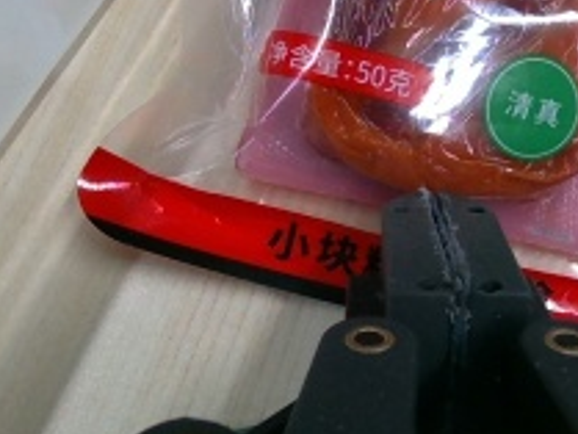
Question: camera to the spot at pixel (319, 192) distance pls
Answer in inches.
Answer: 4.3 inches.

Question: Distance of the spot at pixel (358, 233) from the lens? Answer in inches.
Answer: 3.8 inches.

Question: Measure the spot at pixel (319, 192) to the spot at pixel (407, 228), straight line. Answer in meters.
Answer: 0.027 meters.

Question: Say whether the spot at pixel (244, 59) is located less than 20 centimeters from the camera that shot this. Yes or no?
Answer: Yes.

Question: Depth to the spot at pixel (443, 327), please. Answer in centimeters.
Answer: 7.0 centimeters.

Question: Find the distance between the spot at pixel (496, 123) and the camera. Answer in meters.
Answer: 0.102 meters.

